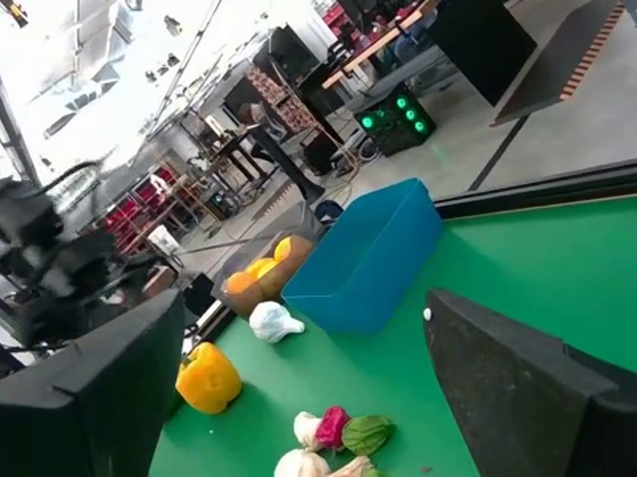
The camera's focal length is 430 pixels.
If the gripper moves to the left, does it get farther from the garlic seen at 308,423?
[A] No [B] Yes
[B] Yes

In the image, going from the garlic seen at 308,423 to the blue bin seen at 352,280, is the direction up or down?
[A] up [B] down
[A] up

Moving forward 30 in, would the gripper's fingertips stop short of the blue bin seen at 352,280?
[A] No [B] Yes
[A] No

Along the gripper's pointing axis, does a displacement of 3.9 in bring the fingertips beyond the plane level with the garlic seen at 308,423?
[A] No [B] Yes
[A] No

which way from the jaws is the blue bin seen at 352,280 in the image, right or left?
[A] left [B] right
[B] right

